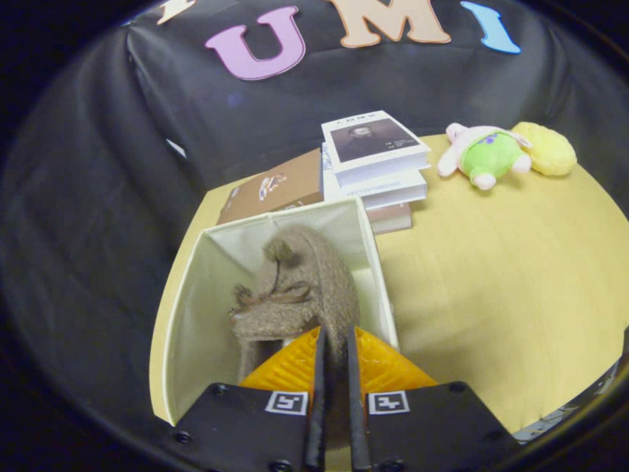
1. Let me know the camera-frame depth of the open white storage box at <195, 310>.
~208 mm
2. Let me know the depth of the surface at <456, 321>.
~247 mm
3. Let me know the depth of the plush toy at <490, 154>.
~306 mm
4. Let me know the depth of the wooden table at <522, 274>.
~239 mm
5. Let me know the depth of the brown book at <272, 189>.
~466 mm
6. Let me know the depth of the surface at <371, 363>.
~94 mm
